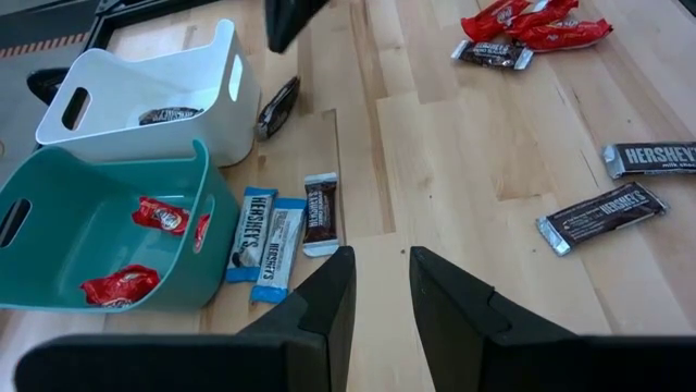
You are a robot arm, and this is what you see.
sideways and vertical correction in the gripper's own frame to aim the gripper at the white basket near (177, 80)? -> Left by 0.223 m; up by 0.046 m.
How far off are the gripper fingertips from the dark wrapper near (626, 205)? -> 0.244 m.
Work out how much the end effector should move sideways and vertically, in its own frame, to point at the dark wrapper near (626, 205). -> Right by 0.193 m; down by 0.037 m.
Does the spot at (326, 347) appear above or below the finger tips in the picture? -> Below.
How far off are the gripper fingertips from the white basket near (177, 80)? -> 0.422 m.
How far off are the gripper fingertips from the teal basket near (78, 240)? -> 0.382 m.
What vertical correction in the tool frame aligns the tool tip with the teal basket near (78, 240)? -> Down by 0.106 m.
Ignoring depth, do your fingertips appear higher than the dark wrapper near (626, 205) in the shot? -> No.
